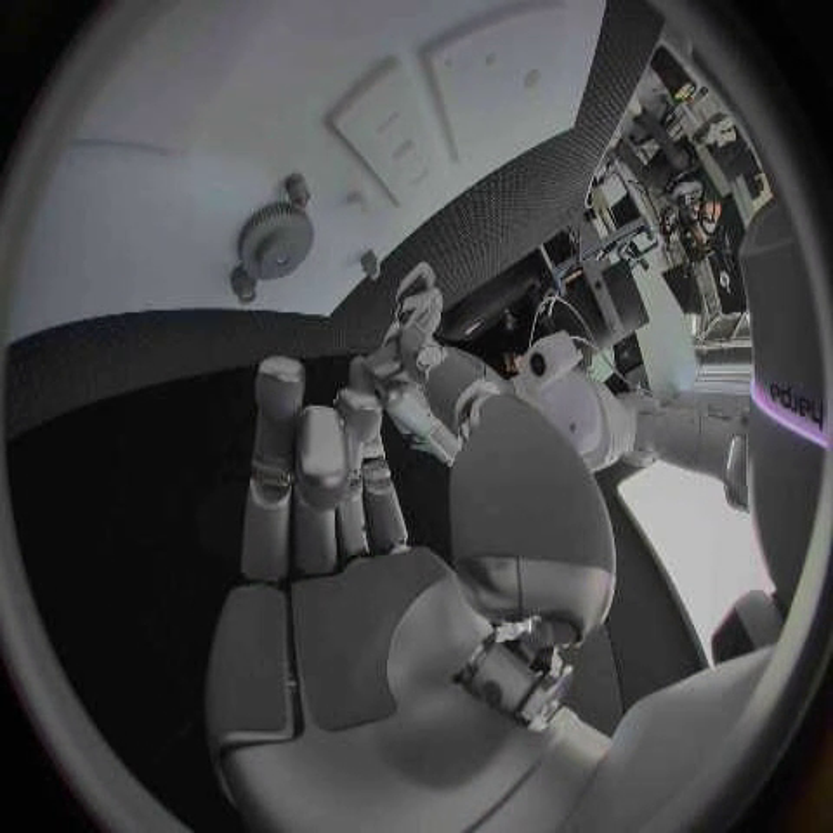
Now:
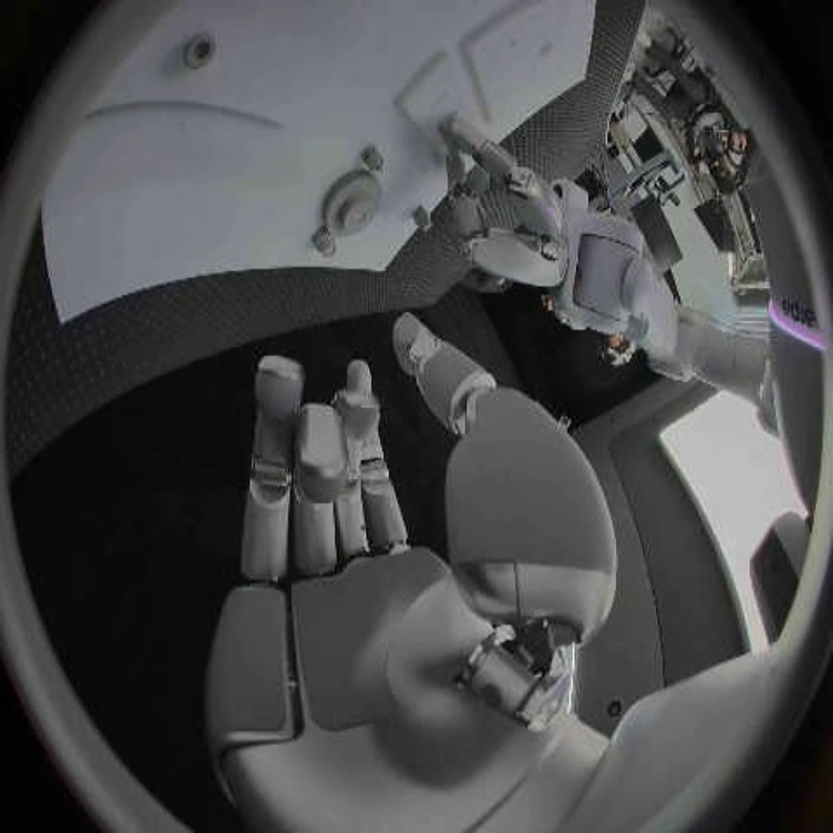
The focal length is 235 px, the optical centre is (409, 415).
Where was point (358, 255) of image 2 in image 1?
[289, 302]
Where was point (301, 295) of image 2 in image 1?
[226, 337]
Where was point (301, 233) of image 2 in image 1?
[216, 272]
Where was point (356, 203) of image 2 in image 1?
[278, 244]
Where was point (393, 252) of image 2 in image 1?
[336, 300]
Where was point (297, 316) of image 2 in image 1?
[225, 358]
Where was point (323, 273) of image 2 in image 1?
[251, 316]
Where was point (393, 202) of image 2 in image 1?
[329, 244]
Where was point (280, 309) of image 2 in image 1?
[202, 350]
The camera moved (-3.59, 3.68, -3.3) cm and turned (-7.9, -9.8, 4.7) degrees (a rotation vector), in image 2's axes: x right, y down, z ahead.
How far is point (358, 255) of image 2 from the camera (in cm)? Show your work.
Same point in image 1: (289, 302)
Lens distortion: too large to triangulate
Depth by eye ~ 27.7 cm
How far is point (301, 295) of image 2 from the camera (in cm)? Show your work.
Same point in image 1: (226, 337)
Lens distortion: too large to triangulate
Depth by eye ~ 26.4 cm
